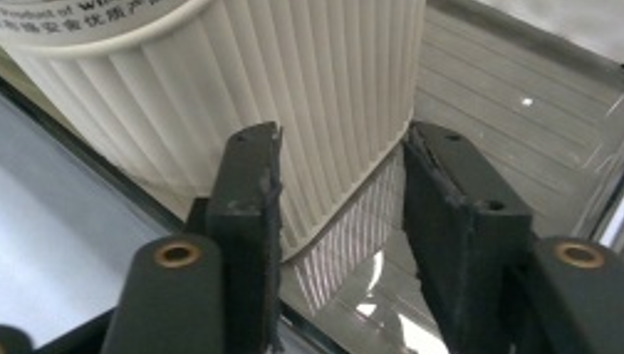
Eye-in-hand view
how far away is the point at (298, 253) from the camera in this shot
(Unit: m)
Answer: 0.178 m
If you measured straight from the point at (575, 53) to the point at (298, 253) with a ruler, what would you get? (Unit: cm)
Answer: 12.8 cm
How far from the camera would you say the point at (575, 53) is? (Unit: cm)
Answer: 20.2 cm
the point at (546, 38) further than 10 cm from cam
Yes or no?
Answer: yes
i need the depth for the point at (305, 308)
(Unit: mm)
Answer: 172 mm
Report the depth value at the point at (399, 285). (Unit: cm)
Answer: 17.2 cm
